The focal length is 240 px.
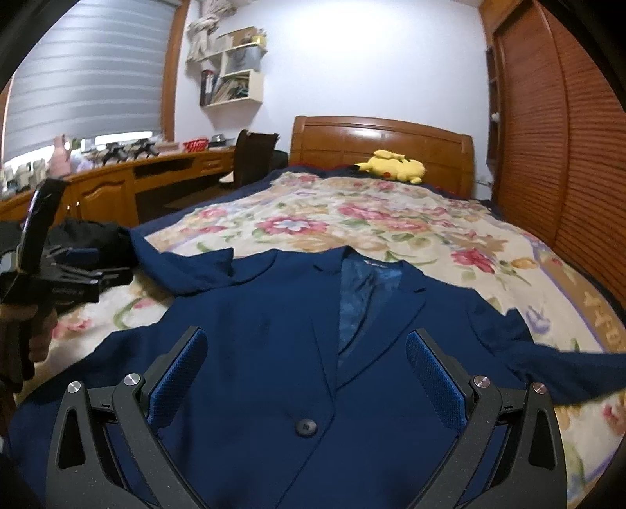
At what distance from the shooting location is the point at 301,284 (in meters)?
0.402

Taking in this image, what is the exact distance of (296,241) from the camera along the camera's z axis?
1.952 ft

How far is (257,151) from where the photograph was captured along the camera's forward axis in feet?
4.520

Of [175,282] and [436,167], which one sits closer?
[175,282]

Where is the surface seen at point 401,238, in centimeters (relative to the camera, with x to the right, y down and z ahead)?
(26.7, -5.9, 64.1)

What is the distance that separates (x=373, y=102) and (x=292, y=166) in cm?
86.3

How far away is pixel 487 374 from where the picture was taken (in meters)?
0.192

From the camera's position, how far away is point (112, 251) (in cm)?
35.4

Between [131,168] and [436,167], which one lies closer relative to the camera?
[131,168]

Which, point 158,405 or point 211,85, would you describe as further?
point 211,85

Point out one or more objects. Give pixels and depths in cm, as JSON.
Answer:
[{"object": "navy blue suit jacket", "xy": [274, 352], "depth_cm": 25.9}, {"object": "floral bedspread", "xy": [352, 219], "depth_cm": 80.8}]

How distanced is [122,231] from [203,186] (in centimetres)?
142.6

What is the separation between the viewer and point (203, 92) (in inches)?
66.04

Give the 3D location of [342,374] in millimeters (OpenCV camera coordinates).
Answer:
(39, 123, 238)

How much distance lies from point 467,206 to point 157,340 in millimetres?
1581

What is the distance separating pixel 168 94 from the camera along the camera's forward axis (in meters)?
1.379

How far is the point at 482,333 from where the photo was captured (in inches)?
10.23

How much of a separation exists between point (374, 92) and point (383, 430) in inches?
82.30
